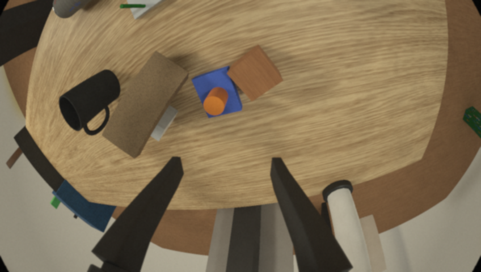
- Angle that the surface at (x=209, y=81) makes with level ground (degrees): 0
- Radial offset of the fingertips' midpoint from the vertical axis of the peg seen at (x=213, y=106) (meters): 0.04
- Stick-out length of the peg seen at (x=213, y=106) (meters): 0.03
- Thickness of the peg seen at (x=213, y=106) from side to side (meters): 0.03
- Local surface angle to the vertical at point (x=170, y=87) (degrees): 49
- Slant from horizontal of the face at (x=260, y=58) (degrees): 0
